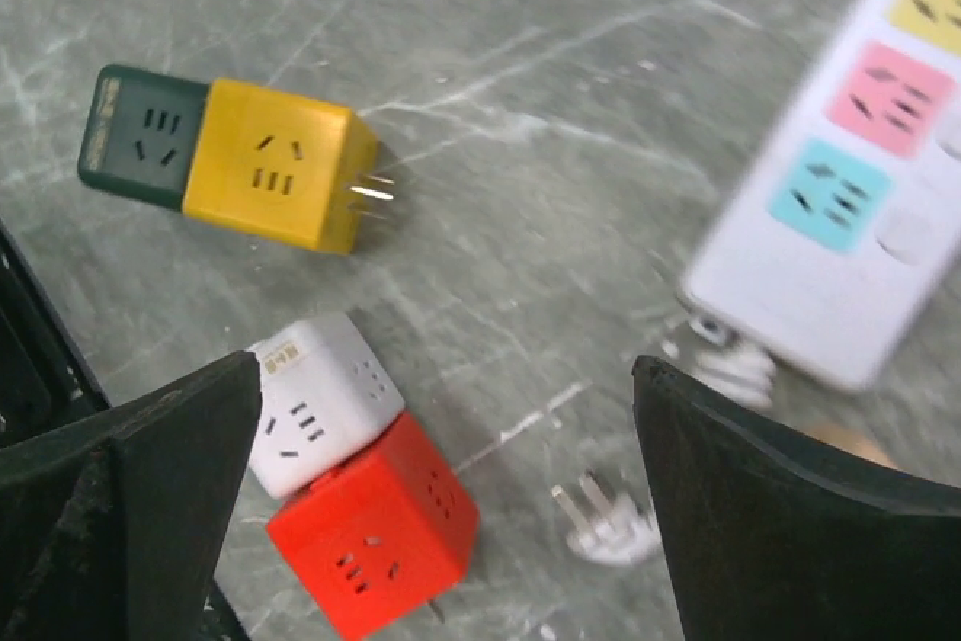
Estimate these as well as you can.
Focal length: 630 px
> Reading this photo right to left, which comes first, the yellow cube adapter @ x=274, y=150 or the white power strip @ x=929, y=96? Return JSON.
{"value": "the white power strip"}
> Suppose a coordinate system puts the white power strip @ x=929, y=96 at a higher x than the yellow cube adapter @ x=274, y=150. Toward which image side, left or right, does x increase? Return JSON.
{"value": "right"}
